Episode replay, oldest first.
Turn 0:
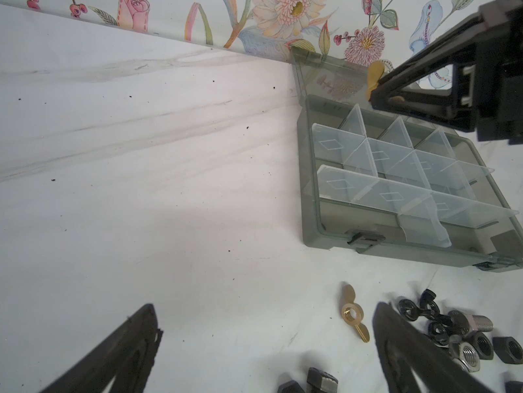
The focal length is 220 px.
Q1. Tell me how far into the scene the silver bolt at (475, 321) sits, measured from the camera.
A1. 23.5 centimetres.

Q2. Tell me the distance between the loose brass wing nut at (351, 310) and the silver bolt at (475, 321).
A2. 14.2 centimetres.

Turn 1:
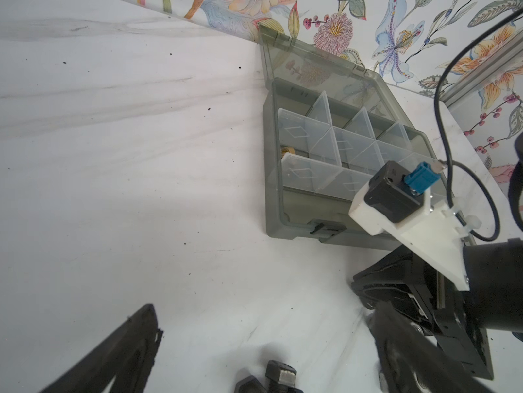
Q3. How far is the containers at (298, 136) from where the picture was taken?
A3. 27.2 centimetres.

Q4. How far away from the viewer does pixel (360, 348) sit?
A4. 22.4 centimetres.

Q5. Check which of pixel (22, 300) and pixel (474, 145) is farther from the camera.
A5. Pixel (474, 145).

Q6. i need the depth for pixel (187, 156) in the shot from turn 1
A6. 24.3 centimetres.

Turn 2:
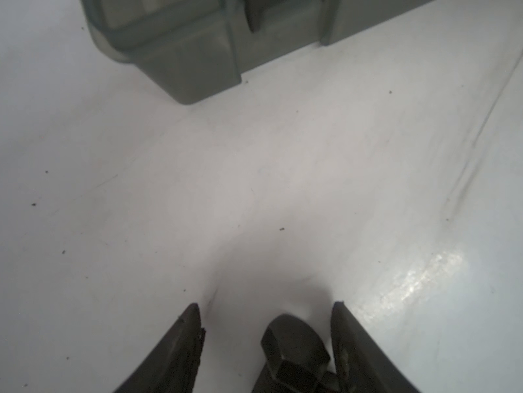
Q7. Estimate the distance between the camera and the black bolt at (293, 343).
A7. 8.8 centimetres.

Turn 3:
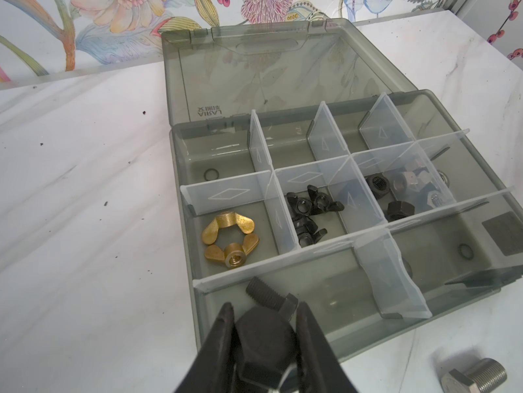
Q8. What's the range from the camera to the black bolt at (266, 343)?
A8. 7.1 centimetres.

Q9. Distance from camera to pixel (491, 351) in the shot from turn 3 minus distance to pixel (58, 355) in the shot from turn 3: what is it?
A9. 2.6 centimetres.

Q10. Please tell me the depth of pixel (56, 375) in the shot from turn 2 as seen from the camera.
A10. 10.5 centimetres.

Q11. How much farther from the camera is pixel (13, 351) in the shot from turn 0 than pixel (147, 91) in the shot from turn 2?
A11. 5.4 centimetres.

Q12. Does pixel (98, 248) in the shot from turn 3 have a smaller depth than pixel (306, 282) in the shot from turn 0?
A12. Yep.

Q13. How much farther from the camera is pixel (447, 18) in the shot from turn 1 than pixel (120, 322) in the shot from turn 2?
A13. 35.9 centimetres.

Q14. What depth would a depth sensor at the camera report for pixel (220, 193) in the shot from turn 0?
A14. 25.1 centimetres.

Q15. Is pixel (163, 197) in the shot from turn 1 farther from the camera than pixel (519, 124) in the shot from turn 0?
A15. Yep.

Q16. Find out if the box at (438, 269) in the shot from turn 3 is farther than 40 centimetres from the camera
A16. Nope.

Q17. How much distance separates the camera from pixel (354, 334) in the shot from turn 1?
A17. 22.8 centimetres.

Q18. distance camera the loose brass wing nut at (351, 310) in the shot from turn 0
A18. 22.5 centimetres.

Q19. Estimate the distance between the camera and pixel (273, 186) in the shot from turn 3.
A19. 17.5 centimetres.

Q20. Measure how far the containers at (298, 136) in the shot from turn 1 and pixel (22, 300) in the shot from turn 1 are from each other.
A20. 27.5 centimetres.

